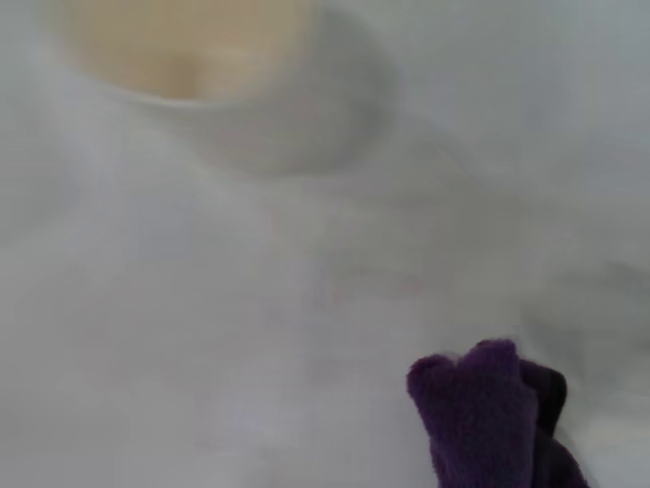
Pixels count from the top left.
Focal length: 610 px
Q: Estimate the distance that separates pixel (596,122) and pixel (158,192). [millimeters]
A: About 241 millimeters apart.
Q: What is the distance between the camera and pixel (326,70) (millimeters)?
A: It's roughly 346 millimeters from the lens.
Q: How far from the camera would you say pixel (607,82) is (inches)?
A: Its depth is about 13.4 inches.
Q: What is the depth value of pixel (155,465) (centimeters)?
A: That's 30.9 centimeters.
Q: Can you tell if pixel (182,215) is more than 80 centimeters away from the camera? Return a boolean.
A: False
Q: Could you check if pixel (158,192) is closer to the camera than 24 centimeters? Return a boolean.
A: False
